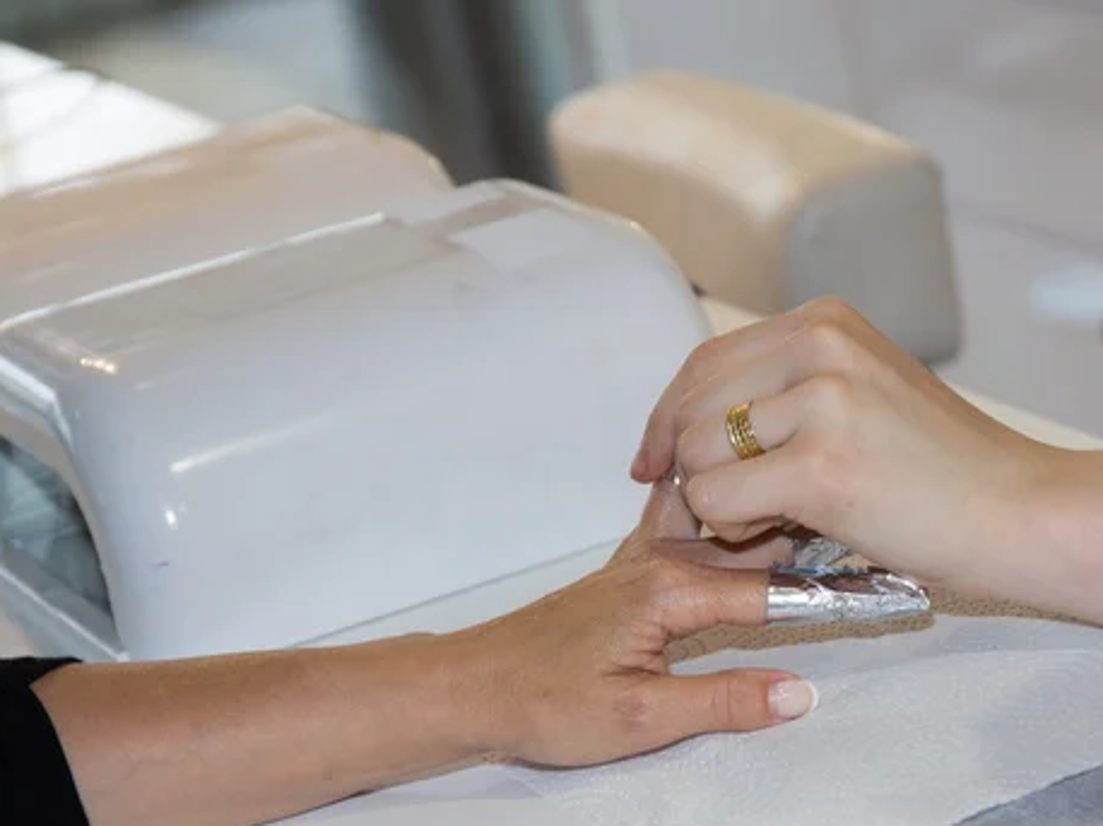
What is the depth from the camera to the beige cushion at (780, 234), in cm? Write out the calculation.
Opposite edges: (551, 141), (955, 262)
Actual size across the line of sight ≈ 23.1 cm
Size in the image = √((955 − 551)² + (262 − 141)²) = 422 px
Focal length ≈ 3430 px
Distance from the camera = focal length × actual size ÷ size in the image = 3430 × 23.1 ÷ 422 = 187.8 cm
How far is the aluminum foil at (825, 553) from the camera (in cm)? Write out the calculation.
Opposite edges: (791, 550), (852, 555)
Actual size across the line of sight ≈ 2.2 cm
Size in the image = √((852 − 791)² + (555 − 550)²) = 61 px
Distance from the camera = focal length × actual size ÷ size in the image = 3430 × 2.2 ÷ 61 = 123.7 cm
